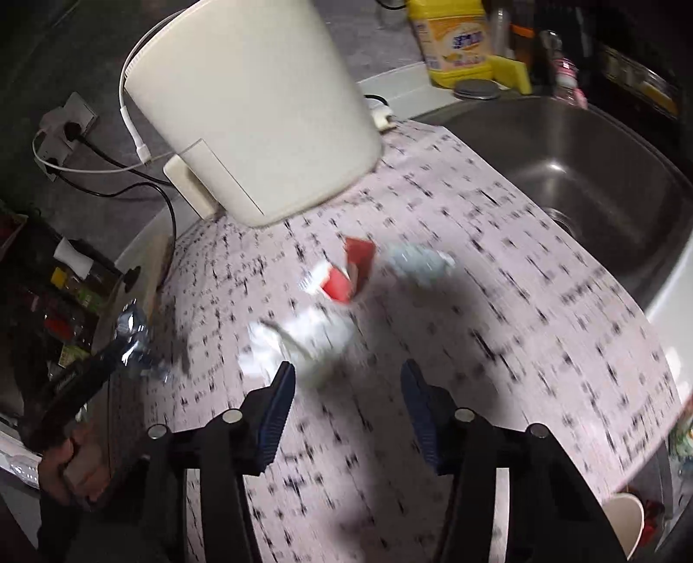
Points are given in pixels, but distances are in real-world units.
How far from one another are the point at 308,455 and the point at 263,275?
0.18 m

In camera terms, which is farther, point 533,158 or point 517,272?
point 533,158

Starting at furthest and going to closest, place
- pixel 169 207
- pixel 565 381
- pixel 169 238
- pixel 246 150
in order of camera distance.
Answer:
pixel 169 238 → pixel 169 207 → pixel 246 150 → pixel 565 381

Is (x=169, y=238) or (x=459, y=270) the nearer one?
(x=459, y=270)

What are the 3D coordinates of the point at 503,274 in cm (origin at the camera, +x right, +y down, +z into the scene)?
(11.1, -1.5, 16.4)

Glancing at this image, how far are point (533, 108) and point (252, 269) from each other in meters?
0.51

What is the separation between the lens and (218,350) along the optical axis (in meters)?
0.24

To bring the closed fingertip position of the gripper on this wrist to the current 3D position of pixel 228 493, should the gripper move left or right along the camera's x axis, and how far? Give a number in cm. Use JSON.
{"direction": "left", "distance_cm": 2.9}

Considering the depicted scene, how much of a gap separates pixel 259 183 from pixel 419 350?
0.21 meters

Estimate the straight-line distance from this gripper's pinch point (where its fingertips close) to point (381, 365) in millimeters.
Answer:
51

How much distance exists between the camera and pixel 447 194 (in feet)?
0.71

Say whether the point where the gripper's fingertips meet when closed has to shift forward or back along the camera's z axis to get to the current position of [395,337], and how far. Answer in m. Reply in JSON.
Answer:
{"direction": "forward", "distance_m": 0.051}

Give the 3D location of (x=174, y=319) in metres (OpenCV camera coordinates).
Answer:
(-0.228, 0.030, 0.300)

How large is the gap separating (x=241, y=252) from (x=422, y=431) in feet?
0.94

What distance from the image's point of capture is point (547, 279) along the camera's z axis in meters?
0.15

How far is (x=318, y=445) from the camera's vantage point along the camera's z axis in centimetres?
16.2

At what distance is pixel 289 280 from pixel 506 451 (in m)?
0.22

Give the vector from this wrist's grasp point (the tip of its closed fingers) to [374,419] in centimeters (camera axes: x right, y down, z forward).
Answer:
(1.7, 4.3, 2.8)

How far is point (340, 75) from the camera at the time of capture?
0.19 metres

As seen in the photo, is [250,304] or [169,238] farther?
[169,238]

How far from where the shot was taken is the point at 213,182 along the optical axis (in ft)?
0.77

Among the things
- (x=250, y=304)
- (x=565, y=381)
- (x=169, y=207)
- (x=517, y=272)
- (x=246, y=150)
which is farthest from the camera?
(x=169, y=207)

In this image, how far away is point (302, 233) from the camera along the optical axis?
0.893 feet

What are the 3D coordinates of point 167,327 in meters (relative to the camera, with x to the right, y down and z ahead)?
(-0.240, 0.042, 0.297)

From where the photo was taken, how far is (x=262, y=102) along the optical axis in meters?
0.17

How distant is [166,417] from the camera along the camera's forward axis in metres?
0.22

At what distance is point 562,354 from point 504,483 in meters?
0.09
